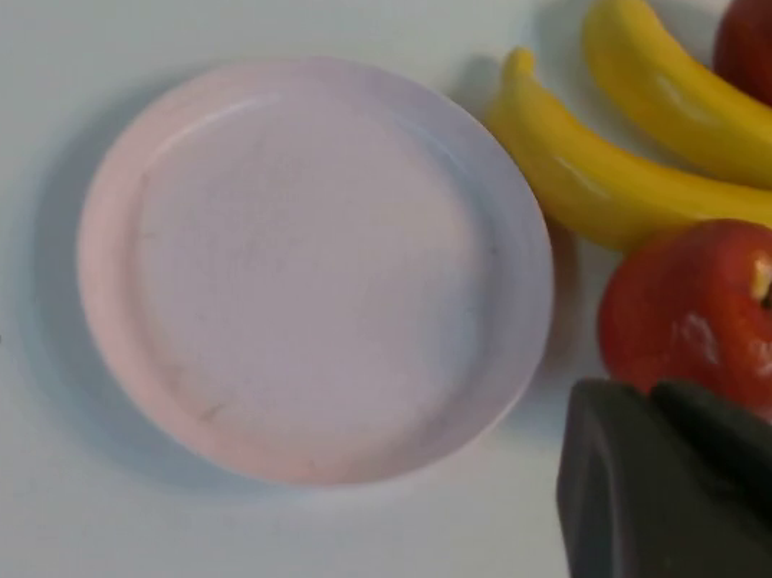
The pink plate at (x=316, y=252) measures 18.5cm across.
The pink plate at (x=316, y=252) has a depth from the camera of 34.6cm.
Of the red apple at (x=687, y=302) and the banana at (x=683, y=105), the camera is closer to the red apple.
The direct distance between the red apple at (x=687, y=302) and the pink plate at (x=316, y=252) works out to 13.6cm.
